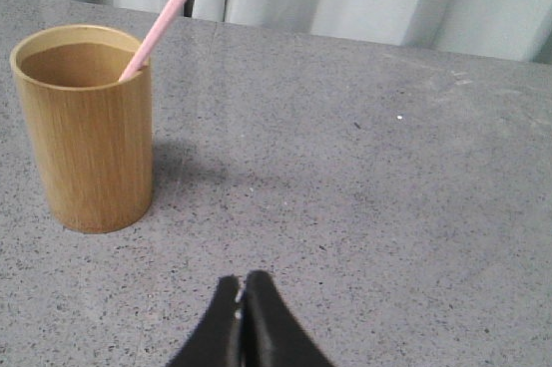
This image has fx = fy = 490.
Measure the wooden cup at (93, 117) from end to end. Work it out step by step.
Real span ~ 14.6 cm
Edges: (70, 26), (121, 227)
Span in the image = sqrt((121 - 70)**2 + (227 - 26)**2) = 207 px
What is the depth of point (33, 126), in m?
0.307
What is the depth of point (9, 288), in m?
0.328
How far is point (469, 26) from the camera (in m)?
0.659
